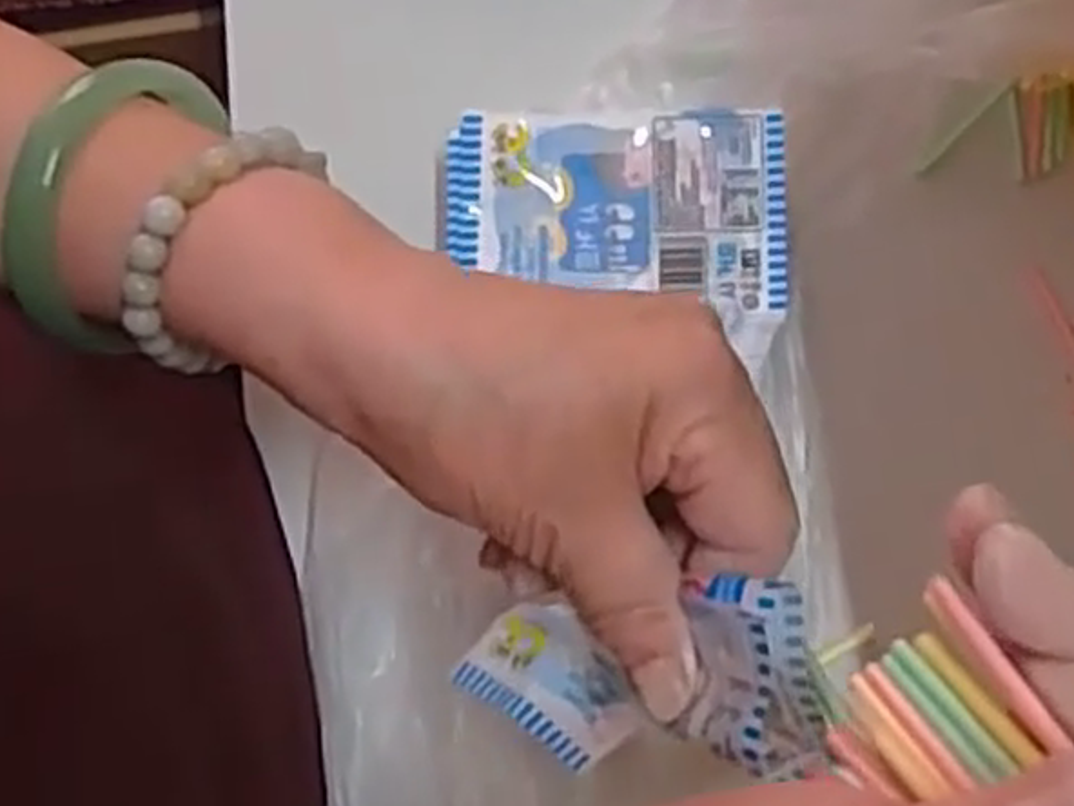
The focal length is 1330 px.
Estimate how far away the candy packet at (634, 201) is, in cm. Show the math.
Endpoints: (437, 214), (788, 214)
Real size: about 11.3 cm
Apparent size = 788 - 437 = 351 px
Distance = focal length * real size / apparent size = 1330 * 11.3 / 351 = 42.8 cm
